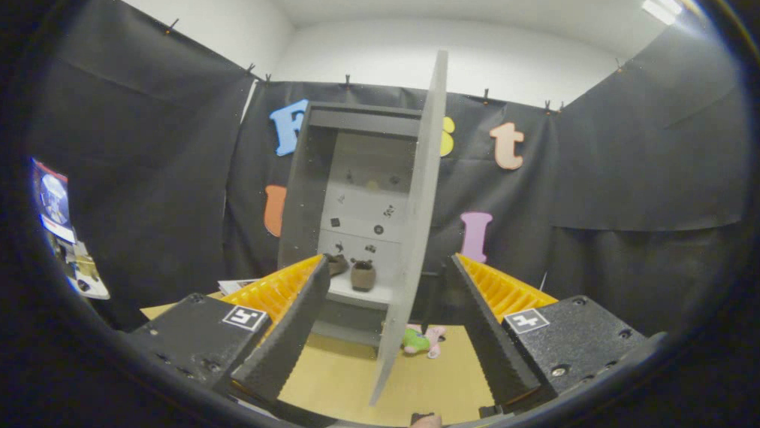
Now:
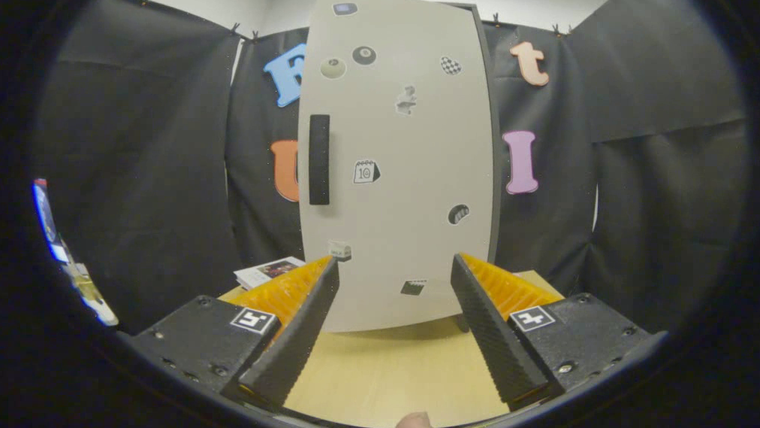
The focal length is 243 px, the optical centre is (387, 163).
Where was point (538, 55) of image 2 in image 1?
[518, 137]
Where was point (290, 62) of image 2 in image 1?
[292, 115]
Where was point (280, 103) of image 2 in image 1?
[278, 152]
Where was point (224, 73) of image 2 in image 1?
[236, 112]
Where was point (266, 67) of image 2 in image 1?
[272, 115]
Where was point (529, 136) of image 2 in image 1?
[487, 217]
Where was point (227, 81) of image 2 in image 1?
[238, 120]
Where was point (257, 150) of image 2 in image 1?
[254, 186]
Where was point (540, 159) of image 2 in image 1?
[493, 238]
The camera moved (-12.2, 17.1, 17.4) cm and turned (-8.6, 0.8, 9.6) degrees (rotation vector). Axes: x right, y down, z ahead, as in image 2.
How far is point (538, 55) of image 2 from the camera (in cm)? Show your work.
Same point in image 1: (518, 137)
Lens distortion: too large to triangulate
Depth by eye ≈ 89.3 cm
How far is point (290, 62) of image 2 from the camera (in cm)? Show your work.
Same point in image 1: (292, 115)
Lens distortion: too large to triangulate
Depth by eye ≈ 103.3 cm
